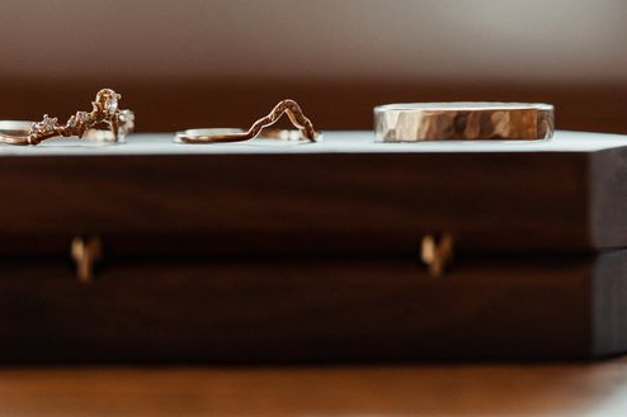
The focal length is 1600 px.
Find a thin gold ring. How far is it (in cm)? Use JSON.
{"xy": [463, 122], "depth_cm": 19.2}
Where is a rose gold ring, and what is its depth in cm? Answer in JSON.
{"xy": [75, 126], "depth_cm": 20.0}
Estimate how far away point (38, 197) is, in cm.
17.7
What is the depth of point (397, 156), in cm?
17.8
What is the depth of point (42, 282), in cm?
17.9
